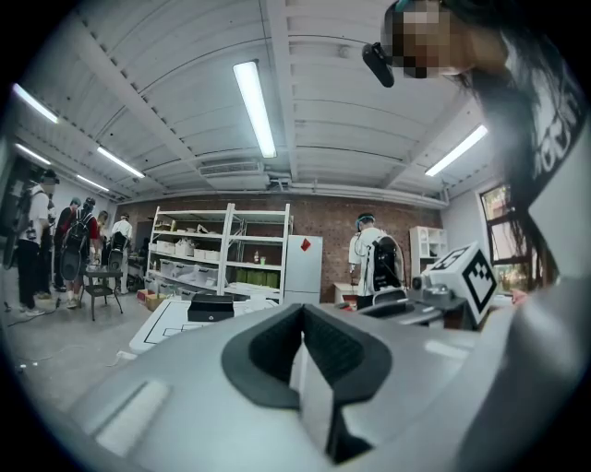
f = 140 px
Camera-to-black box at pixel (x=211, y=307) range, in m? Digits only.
0.69
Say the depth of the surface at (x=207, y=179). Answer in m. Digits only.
2.47
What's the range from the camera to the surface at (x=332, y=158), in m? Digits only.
2.30
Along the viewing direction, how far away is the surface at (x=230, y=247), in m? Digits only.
2.67
